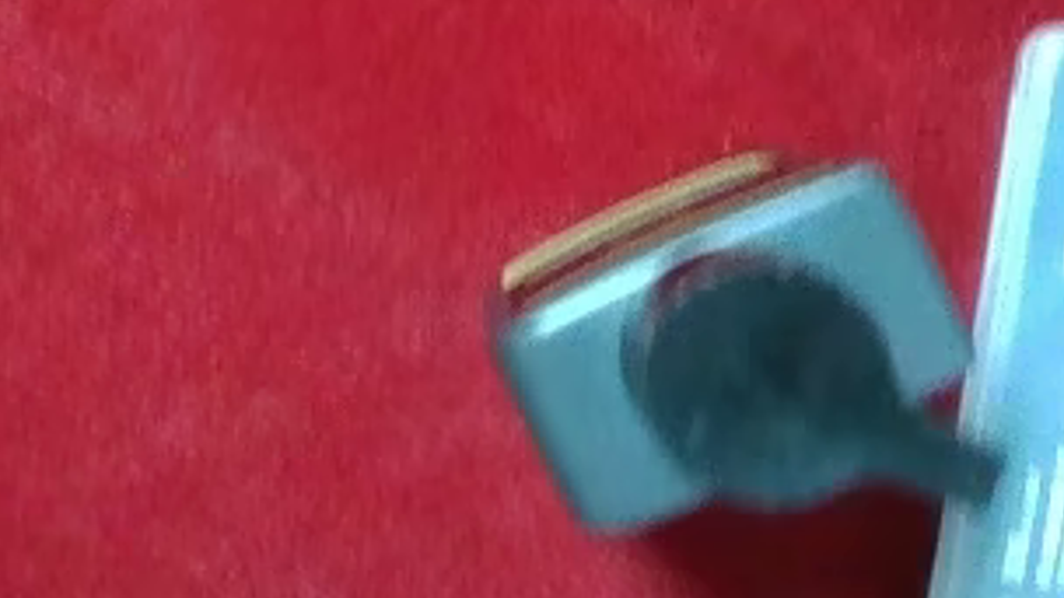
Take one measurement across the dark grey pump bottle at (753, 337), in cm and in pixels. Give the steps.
True size ≈ 6.5 cm
Endpoints: (499, 365), (959, 316)
Size in the image = sqrt((959 - 499)^2 + (365 - 316)^2) = 463 px
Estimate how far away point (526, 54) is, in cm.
40.5
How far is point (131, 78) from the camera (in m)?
0.408
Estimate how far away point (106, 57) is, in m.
0.408
